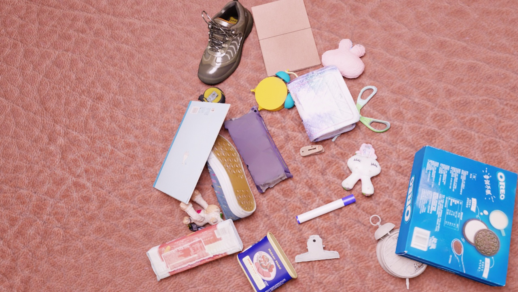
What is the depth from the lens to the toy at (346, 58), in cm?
92.9
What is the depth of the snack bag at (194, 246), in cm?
87.8
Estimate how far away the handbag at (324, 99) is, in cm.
88.7
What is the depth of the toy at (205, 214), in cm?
89.3
